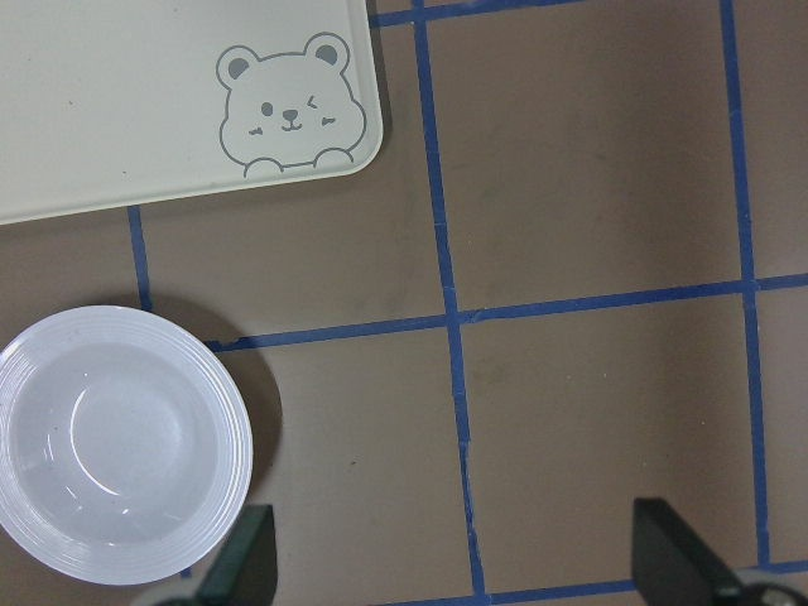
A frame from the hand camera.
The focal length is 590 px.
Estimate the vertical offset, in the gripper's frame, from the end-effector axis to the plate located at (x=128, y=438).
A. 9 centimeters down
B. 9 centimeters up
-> A
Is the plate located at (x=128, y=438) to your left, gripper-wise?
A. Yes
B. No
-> A
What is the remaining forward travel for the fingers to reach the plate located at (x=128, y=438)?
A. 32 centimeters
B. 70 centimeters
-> A
